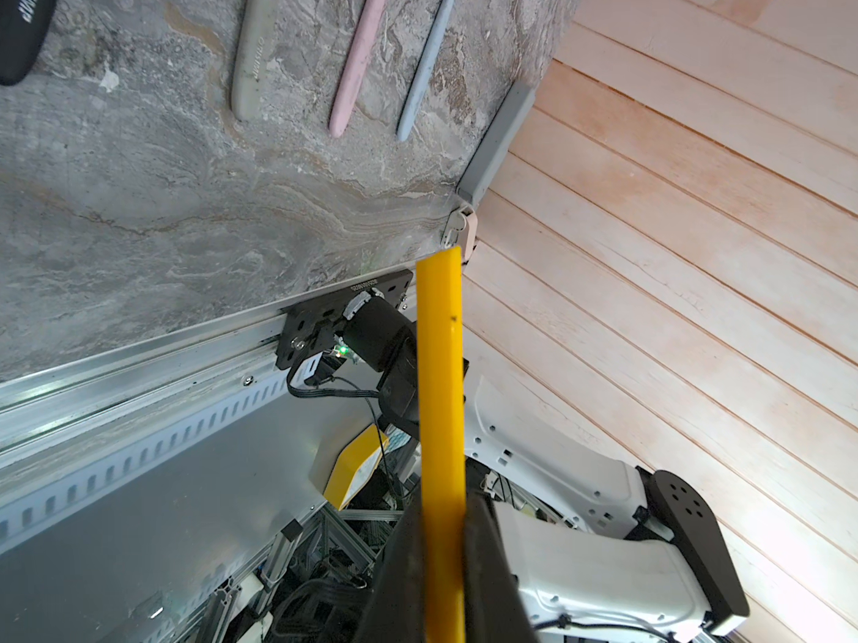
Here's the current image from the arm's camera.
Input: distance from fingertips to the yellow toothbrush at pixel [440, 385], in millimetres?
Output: 32 millimetres
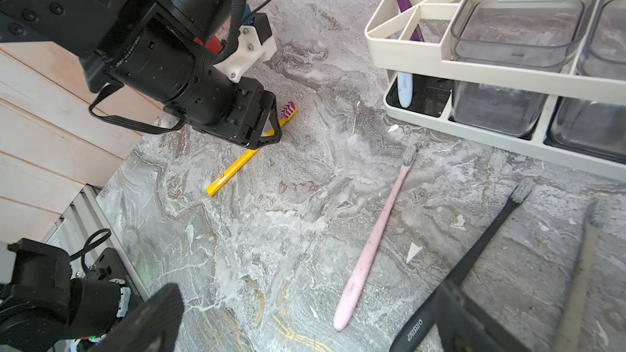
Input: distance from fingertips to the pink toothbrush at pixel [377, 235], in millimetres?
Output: 185 millimetres
